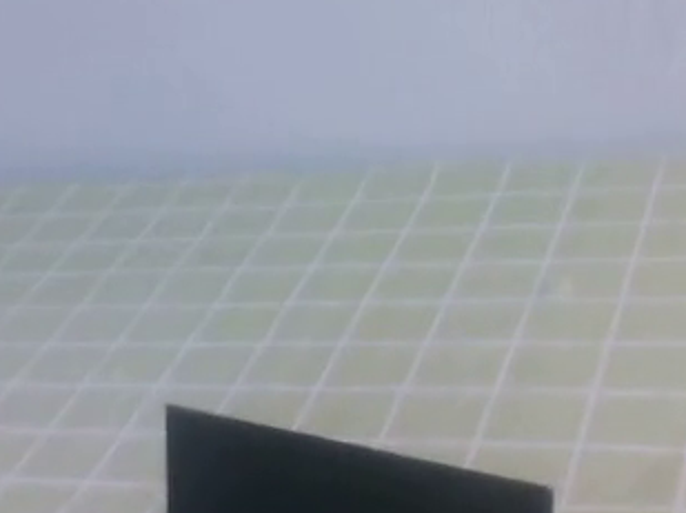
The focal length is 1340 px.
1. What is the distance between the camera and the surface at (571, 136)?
33.4 inches
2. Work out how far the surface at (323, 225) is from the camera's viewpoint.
34.2 inches
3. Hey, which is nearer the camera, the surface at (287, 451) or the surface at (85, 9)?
the surface at (287, 451)
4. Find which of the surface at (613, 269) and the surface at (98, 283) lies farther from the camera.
the surface at (98, 283)
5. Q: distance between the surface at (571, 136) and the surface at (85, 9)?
13.2 inches
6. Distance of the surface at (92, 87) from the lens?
37.3 inches
